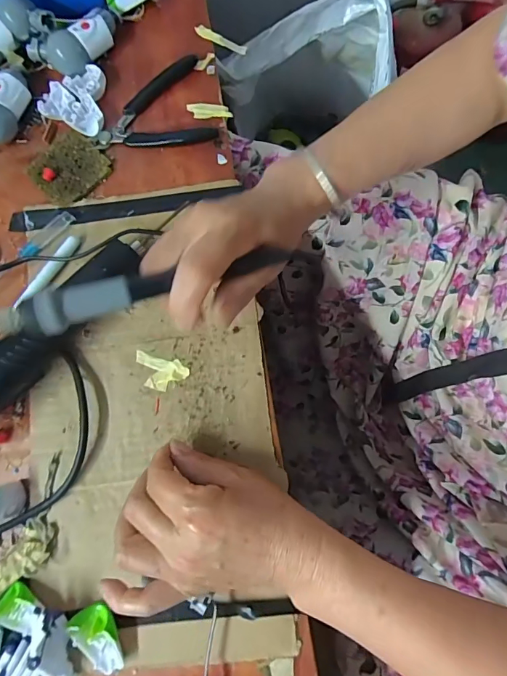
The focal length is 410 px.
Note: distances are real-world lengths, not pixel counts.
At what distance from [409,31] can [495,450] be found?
74.4cm

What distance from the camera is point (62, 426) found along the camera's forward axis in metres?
0.332

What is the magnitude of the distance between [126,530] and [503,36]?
16.02 inches

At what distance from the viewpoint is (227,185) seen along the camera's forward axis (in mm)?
356

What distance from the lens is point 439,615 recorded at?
24.7 centimetres

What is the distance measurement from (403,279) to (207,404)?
0.235 m

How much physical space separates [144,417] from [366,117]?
11.29 inches

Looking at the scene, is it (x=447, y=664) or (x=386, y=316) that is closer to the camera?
(x=447, y=664)

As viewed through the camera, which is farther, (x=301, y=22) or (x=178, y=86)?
(x=301, y=22)

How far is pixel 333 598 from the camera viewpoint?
25.3 cm

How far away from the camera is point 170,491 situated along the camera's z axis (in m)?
0.255

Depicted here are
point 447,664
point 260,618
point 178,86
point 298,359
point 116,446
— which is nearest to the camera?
point 447,664

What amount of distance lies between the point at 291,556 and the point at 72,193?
338 millimetres

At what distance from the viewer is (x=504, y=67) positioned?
0.883ft

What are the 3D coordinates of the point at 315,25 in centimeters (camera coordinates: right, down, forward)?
(7.4, -37.0, 46.7)

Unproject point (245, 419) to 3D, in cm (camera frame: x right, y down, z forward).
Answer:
(-0.6, 6.3, 32.3)

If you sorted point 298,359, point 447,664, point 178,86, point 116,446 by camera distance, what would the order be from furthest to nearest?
point 298,359 > point 178,86 > point 116,446 > point 447,664

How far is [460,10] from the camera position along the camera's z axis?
0.701 m

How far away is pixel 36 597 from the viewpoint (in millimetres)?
305

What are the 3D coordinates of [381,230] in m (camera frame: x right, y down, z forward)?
(0.128, -0.107, 0.398)

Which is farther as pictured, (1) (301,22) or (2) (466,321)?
(1) (301,22)

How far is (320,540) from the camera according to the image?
0.255 meters

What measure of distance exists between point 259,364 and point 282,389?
336 mm
